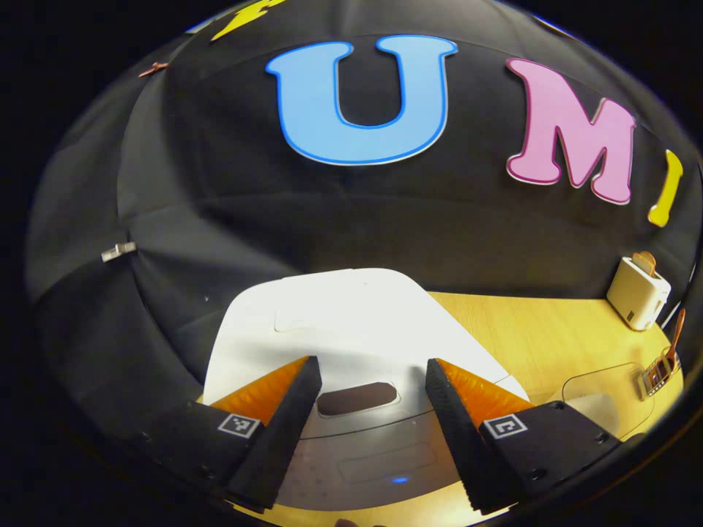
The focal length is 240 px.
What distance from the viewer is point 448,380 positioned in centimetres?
11.3

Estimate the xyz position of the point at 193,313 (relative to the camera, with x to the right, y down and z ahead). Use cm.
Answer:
(-49.4, 17.0, 59.1)

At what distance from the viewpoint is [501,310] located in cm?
47.9

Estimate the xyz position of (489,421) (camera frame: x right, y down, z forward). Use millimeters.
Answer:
(54, 73, 61)

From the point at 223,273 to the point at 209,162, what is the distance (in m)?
0.354

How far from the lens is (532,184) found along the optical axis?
305 millimetres

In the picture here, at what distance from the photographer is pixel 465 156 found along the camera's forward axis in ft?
1.039

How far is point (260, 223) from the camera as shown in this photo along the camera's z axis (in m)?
0.519

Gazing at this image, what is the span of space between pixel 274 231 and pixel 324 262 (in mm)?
146

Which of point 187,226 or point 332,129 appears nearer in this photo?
point 332,129

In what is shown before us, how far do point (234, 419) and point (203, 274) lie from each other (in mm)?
650

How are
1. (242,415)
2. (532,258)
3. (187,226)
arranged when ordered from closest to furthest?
(242,415) < (532,258) < (187,226)

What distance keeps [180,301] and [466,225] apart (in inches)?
30.81

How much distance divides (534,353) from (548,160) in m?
0.426

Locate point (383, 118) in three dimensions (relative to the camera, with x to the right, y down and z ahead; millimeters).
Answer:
(45, -266, 309)

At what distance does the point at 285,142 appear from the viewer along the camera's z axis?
37.2cm

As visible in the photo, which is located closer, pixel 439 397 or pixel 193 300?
pixel 439 397

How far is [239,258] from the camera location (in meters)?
0.612

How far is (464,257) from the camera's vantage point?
1.513ft

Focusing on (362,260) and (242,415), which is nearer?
(242,415)

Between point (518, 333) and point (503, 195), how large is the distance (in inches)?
13.25

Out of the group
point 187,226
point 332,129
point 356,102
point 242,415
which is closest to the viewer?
point 242,415

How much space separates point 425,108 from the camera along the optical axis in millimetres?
278
